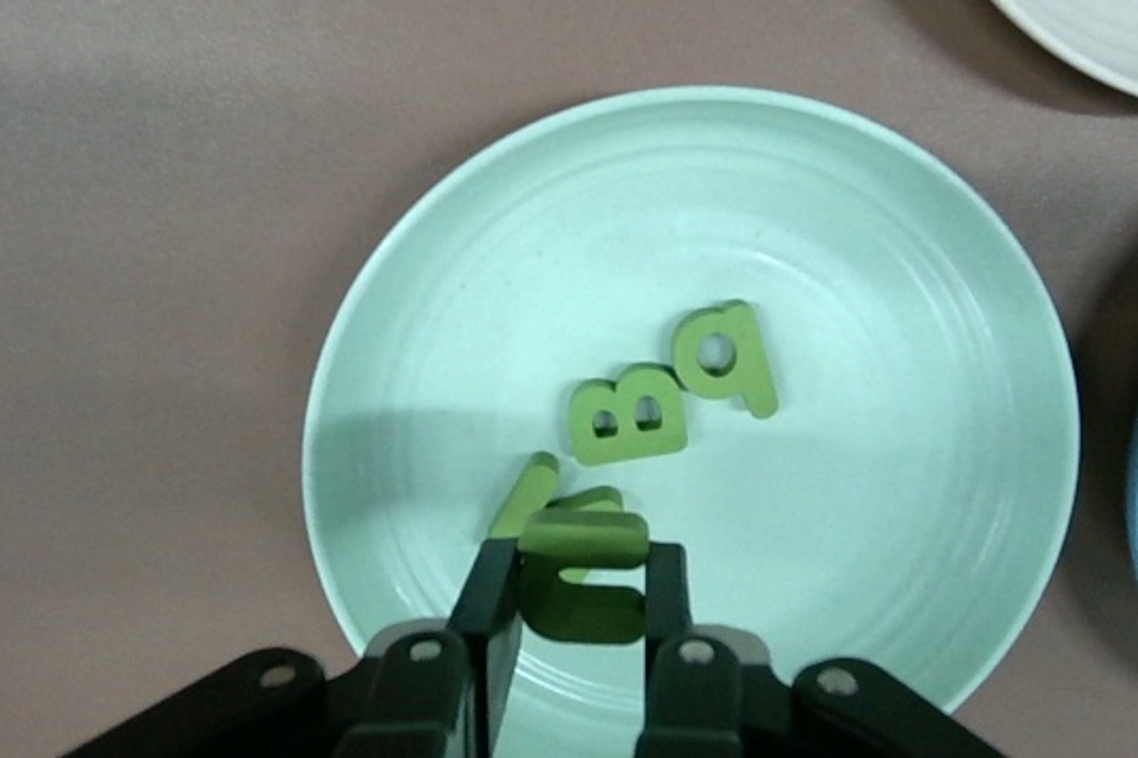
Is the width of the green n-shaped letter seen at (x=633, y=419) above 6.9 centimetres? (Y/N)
N
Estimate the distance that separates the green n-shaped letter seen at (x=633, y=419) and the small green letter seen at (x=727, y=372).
3 centimetres
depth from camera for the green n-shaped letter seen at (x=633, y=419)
22 centimetres
